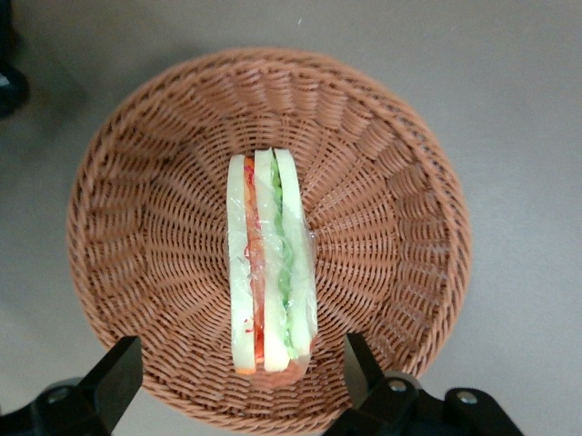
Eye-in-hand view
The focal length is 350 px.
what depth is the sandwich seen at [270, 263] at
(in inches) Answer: around 9.1 in
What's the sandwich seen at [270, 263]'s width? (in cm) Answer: around 5.7 cm
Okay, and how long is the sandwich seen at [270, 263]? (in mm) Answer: around 152 mm
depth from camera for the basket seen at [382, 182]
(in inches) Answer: around 10.9 in
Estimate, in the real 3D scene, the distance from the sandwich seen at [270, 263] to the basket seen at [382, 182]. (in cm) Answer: around 11.3 cm
